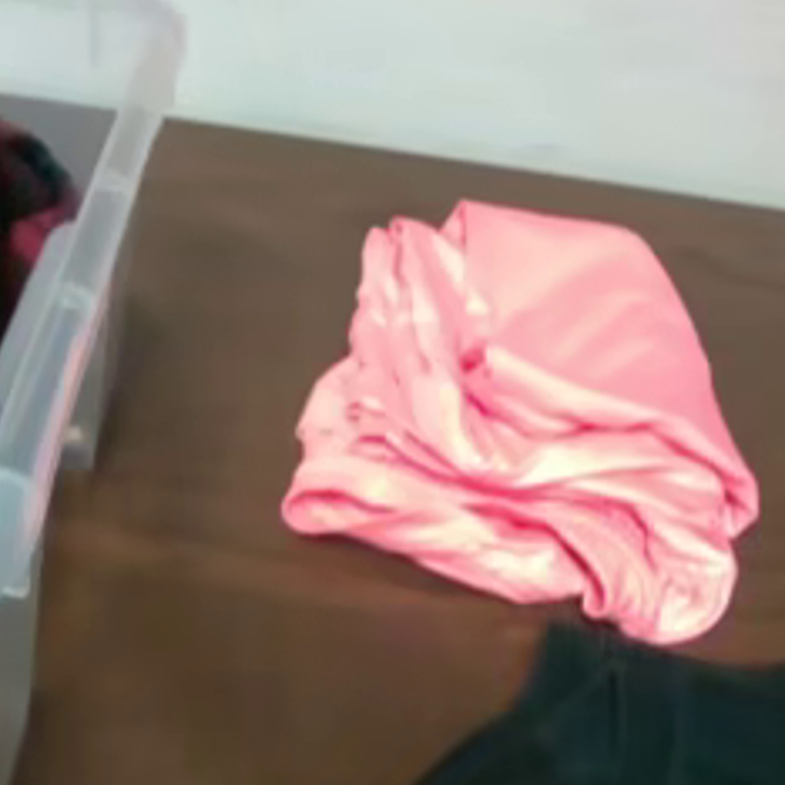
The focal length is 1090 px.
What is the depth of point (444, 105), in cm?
59.4
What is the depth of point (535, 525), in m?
0.337
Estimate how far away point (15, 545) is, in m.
0.163
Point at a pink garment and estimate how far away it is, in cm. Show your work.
Position in the image: (521, 457)
Opposite edges: (353, 346), (746, 471)
Apparent size = √((746 - 353)² + (471 - 346)²) = 412 px
True size ≈ 14.2 cm
Depth = focal length · true size / apparent size = 1090 · 14.2 / 412 = 37.6 cm
